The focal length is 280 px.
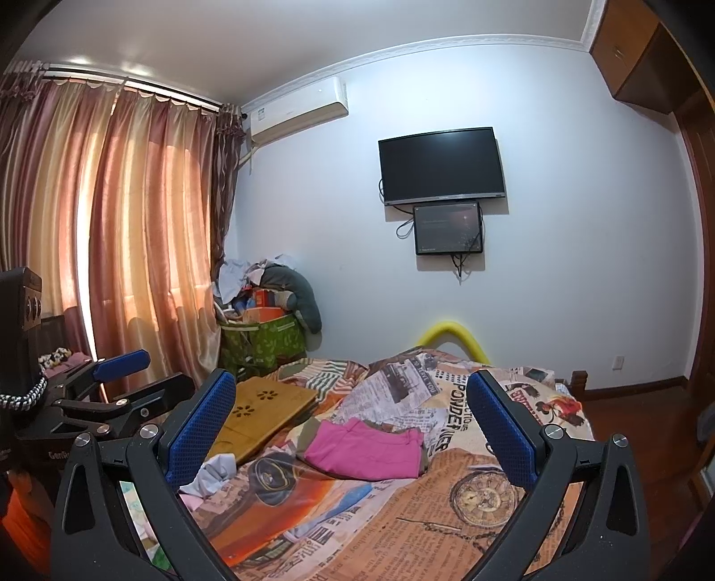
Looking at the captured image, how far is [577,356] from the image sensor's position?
124.0cm

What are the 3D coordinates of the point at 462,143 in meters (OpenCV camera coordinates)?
(0.649, -0.877, 1.308)

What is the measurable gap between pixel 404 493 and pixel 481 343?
134.0 centimetres

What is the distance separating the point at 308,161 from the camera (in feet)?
6.040

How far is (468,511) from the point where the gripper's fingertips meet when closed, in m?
0.400

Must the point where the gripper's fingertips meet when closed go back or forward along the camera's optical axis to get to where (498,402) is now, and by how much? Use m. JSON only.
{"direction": "back", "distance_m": 0.040}

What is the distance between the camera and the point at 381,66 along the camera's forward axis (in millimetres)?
1462

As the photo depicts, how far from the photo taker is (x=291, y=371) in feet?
3.983

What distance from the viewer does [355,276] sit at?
5.926 ft

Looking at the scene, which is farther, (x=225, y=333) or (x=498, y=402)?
(x=225, y=333)

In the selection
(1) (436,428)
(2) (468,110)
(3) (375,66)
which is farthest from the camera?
(3) (375,66)

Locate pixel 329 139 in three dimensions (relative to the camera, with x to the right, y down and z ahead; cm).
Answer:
(-14.2, -112.3, 174.2)

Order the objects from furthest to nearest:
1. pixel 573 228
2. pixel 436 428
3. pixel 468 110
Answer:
pixel 468 110, pixel 573 228, pixel 436 428

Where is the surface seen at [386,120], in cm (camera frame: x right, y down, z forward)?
(24.3, -115.5, 154.1)

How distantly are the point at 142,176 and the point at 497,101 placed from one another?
2.313 m

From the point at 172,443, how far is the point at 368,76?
2.197 m

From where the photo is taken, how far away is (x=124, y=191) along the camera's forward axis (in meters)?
1.185

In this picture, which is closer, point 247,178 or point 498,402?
point 498,402

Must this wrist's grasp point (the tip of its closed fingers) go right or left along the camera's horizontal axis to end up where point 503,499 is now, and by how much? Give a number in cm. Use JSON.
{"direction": "right", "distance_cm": 26.1}

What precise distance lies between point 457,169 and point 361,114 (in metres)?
0.791

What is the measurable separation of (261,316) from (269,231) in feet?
2.537

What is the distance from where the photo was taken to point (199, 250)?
5.787ft

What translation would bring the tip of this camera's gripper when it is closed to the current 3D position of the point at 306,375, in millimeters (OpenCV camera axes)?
(-191, 311, 1043)

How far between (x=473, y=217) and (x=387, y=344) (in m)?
0.956

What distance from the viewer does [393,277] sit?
169.8 cm

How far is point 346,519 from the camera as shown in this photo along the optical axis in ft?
1.022
